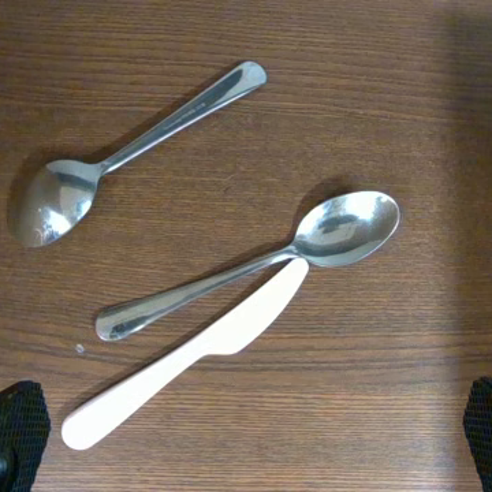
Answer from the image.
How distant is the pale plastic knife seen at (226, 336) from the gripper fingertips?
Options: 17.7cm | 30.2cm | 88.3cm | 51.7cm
17.7cm
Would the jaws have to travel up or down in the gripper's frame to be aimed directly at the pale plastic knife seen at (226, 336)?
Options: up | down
down
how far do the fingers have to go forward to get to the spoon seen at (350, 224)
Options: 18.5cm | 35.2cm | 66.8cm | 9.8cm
18.5cm
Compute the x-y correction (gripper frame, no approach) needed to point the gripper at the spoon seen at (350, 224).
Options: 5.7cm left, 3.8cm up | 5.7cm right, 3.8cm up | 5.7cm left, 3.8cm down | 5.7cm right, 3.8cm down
5.7cm right, 3.8cm down
